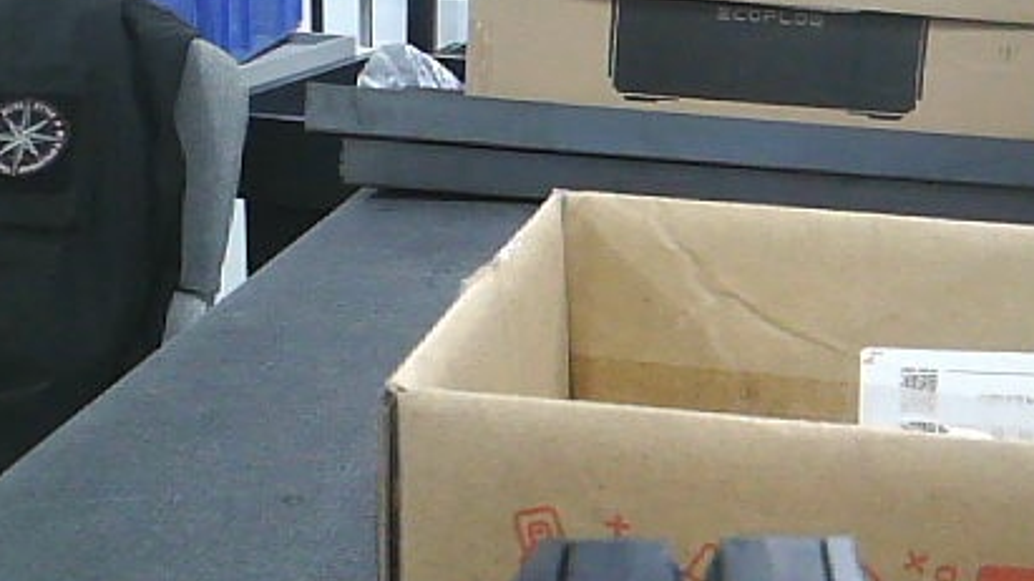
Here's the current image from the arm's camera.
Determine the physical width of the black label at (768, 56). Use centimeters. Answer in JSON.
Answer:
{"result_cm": 7}
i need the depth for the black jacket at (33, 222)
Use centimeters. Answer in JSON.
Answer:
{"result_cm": 109}
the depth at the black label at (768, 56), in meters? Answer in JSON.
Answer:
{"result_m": 0.99}
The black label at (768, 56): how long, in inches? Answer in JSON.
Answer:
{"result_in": 10}
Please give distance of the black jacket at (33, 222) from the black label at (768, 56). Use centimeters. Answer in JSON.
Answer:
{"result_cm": 65}
